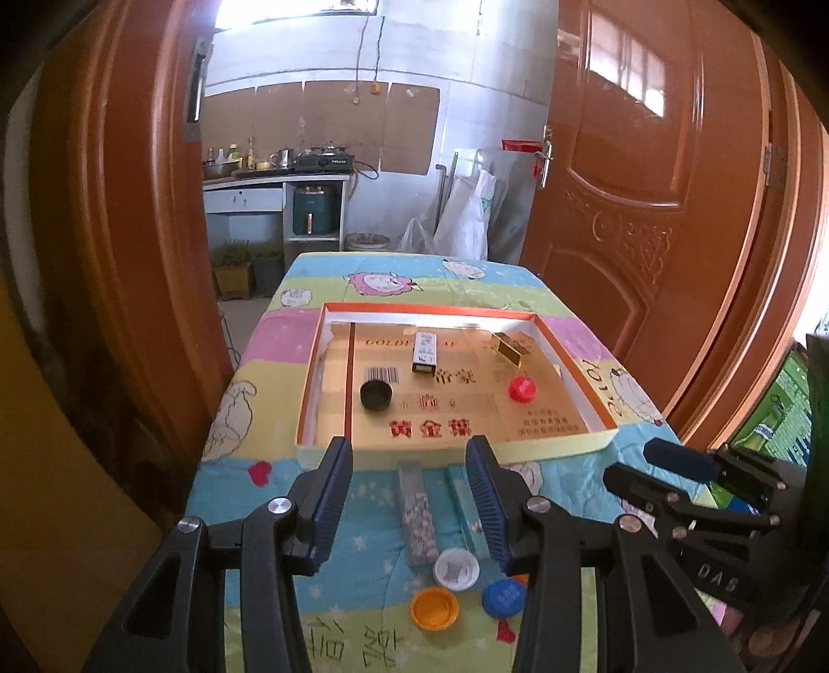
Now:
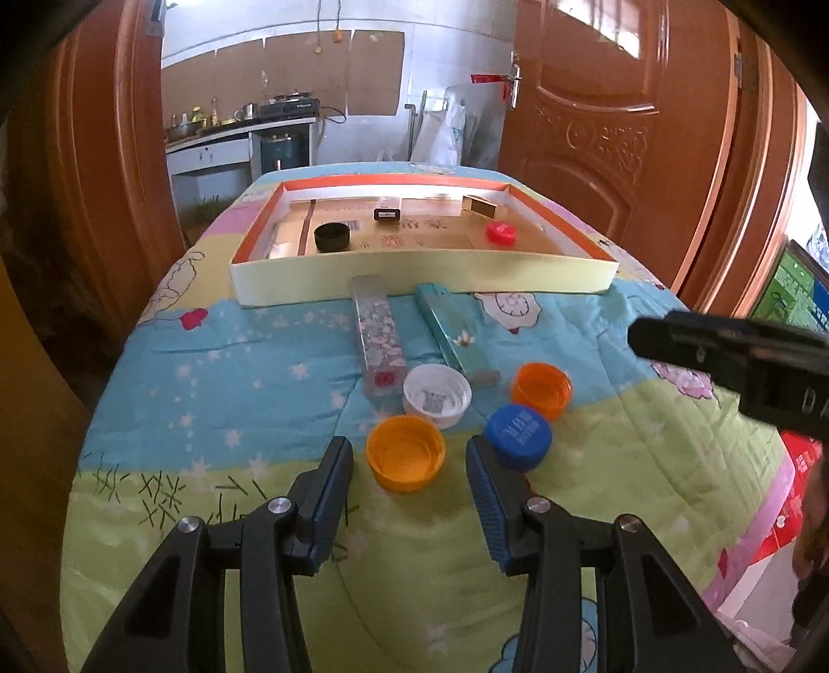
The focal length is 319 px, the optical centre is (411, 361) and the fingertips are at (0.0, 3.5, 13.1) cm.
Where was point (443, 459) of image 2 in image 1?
[457, 614]
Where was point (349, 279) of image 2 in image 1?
[395, 462]
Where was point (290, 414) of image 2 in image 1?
[355, 577]
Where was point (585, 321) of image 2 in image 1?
[578, 489]
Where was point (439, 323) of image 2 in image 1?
[462, 509]
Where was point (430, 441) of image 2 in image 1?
[450, 603]
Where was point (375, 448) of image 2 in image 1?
[415, 607]
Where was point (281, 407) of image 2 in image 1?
[348, 571]
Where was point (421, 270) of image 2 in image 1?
[452, 454]
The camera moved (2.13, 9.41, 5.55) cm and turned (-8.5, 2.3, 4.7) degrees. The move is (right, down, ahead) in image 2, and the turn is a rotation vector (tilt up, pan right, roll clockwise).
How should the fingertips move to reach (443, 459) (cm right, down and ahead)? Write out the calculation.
In image 1: (457, 614)
Lens distortion: too large to triangulate
Depth by eye ≈ 11.5 cm
Right of the camera ≈ 1.2 cm
Down from the camera ≈ 3.7 cm
From the fingertips = (right, down, depth) - fingertips = (1.2, 3.7, 11.5) - (0.0, 3.5, 13.1) = (1.2, 0.2, -1.6) cm
Is that point where the fingertips would close? yes
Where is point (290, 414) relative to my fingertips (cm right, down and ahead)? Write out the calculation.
In image 1: (355, 577)
Lens distortion: too large to triangulate
Depth by eye ≈ 13.5 cm
Right of the camera ≈ -5.5 cm
Down from the camera ≈ 2.4 cm
From the fingertips = (right, down, depth) - fingertips = (-5.5, 2.4, 13.5) - (0.0, 3.5, 13.1) = (-5.5, -1.1, 0.4) cm
Is that point where the fingertips would close? no
